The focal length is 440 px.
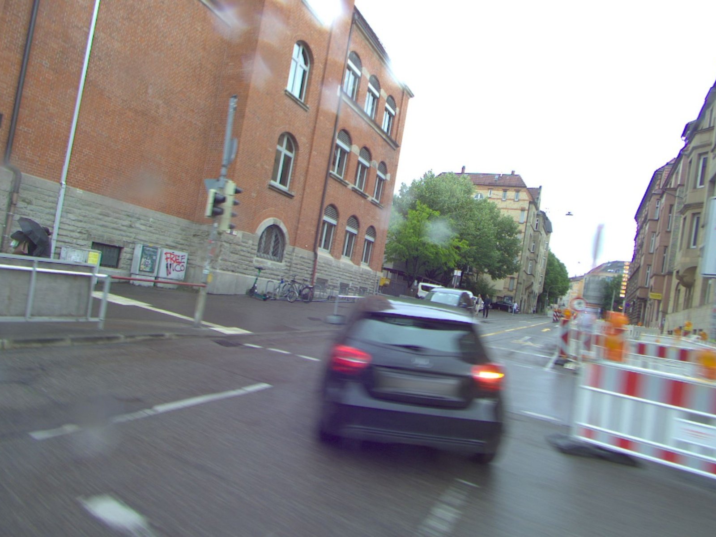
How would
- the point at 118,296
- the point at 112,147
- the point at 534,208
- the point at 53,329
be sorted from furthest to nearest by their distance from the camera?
the point at 534,208, the point at 112,147, the point at 118,296, the point at 53,329

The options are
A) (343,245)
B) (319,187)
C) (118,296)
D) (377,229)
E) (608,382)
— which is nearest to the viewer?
(608,382)

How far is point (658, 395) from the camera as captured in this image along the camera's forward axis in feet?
15.0

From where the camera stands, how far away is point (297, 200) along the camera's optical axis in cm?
2201

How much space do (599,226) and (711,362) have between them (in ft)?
22.2

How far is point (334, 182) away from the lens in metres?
24.4

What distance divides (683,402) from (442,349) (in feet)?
8.58

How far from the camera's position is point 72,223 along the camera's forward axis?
1421cm

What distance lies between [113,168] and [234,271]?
559 cm

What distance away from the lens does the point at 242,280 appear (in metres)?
18.8

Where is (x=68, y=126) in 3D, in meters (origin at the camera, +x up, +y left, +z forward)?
(4.26, 9.03, 13.86)

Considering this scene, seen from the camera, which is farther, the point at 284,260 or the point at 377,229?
the point at 377,229

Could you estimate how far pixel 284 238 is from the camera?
70.2 ft

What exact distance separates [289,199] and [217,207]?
11.7 metres

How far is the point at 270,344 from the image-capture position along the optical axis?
937 centimetres

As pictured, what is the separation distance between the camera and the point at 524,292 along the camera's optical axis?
68411mm

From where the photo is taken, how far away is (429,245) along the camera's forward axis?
123ft

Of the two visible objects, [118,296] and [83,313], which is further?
[118,296]

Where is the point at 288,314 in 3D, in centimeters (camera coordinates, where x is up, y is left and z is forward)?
(-153, 239, 1512)

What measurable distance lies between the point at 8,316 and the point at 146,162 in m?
11.1

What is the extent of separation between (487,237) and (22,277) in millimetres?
44590

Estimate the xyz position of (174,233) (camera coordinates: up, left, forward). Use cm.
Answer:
(134, 734, 1768)

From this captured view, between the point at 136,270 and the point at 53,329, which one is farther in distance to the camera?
the point at 136,270
